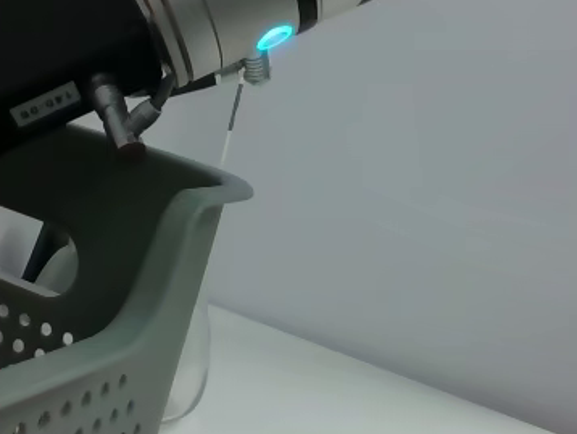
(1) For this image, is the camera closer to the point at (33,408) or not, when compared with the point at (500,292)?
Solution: Yes
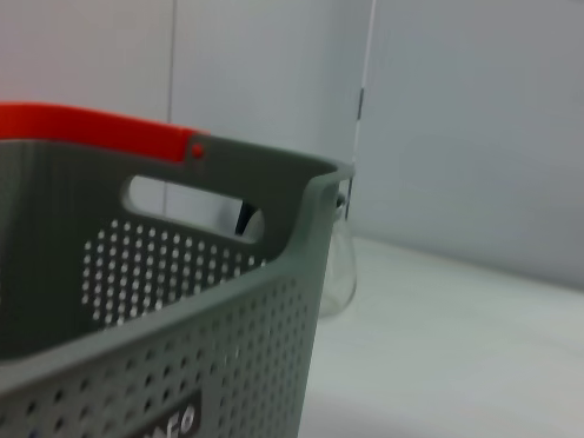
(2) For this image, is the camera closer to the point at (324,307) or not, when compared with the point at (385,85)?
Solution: Yes
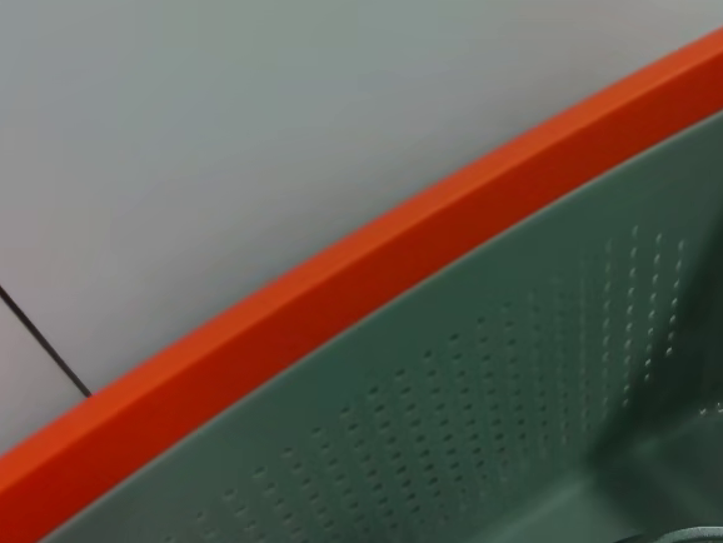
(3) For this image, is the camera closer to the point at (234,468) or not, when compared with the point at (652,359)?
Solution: Yes
